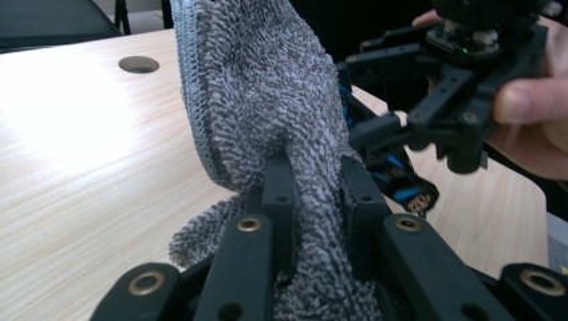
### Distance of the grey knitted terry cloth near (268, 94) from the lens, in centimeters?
Around 10.1 cm.

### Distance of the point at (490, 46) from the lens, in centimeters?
Around 15.5 cm.

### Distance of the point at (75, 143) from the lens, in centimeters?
Around 26.5 cm.

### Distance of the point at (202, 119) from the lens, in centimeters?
Around 9.7 cm.

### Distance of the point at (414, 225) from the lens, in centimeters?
Around 7.2 cm.

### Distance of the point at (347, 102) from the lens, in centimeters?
Around 19.1 cm.

